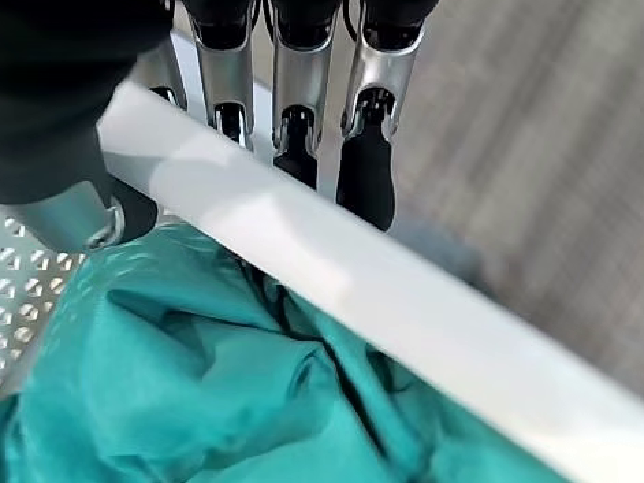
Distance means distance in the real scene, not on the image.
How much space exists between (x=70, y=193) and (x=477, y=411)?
90mm

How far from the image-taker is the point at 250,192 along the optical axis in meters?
0.093

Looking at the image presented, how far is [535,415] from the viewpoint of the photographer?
0.091 meters

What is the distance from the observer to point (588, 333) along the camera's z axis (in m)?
0.677

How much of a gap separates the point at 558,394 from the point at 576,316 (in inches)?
27.03

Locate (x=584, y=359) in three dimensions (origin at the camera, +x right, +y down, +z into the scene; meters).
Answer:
(0.374, 0.169, 0.675)

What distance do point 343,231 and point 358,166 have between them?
0.034 metres

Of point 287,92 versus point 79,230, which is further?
point 287,92

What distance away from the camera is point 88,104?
0.059 metres

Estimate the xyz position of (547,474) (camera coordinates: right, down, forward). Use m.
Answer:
(0.060, 0.062, 0.125)

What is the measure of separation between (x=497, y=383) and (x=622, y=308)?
2.243 ft

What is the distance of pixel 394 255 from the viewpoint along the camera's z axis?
3.77 inches

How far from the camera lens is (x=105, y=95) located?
61 mm

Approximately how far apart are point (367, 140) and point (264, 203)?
50 millimetres

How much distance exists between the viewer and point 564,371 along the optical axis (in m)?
0.094

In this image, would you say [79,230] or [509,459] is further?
[509,459]

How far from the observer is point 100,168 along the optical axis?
0.074m

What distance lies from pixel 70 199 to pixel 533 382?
0.094 m

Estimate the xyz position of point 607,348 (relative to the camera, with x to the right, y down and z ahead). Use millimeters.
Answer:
(396, 149, 659)

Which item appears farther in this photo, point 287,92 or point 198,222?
point 287,92

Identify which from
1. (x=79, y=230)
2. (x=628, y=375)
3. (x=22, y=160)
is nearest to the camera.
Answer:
(x=22, y=160)

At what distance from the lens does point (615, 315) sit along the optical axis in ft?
2.167

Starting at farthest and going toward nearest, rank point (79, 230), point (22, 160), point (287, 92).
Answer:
point (287, 92)
point (79, 230)
point (22, 160)
